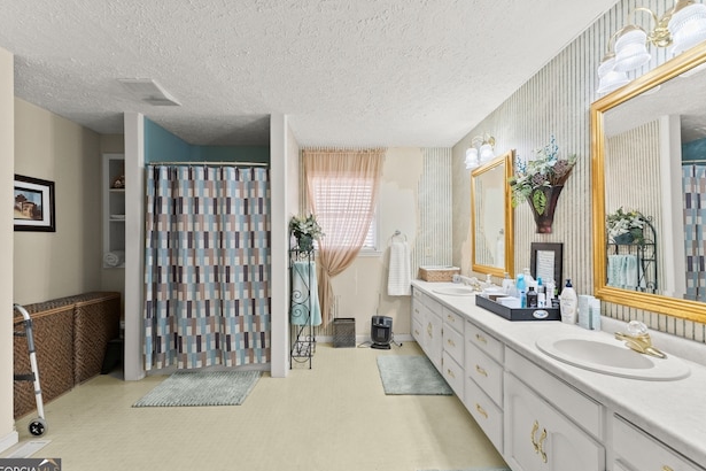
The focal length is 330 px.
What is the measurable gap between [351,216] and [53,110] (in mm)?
3158

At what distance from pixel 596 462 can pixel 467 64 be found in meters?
2.29

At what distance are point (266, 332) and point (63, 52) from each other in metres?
2.65

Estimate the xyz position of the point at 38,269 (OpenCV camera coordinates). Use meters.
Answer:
(-2.86, 0.31, 3.02)

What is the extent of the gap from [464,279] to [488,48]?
239cm

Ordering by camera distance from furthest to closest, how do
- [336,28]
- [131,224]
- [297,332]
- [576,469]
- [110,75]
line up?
[297,332] → [131,224] → [110,75] → [336,28] → [576,469]

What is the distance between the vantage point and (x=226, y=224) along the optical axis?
3.23 metres

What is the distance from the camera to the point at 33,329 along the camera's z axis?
2601mm

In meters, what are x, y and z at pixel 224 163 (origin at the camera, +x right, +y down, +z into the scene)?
(-1.27, -0.71, 3.27)

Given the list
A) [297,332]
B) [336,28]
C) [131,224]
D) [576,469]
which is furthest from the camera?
[297,332]

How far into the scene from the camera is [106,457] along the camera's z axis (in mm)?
2057

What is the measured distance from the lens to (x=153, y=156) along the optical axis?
341 centimetres

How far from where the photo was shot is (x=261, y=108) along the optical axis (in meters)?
3.10

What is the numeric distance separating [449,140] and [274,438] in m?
3.58

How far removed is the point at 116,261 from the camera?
3.66m

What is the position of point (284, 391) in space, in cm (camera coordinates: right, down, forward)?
(-61, 139, 295)

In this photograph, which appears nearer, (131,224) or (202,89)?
(202,89)

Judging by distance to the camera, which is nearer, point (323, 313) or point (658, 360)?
point (658, 360)

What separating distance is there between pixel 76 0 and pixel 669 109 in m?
2.92

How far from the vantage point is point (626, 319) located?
5.59ft

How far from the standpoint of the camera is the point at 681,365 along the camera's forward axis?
4.15 feet

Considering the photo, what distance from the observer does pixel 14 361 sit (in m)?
2.46

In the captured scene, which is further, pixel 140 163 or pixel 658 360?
pixel 140 163
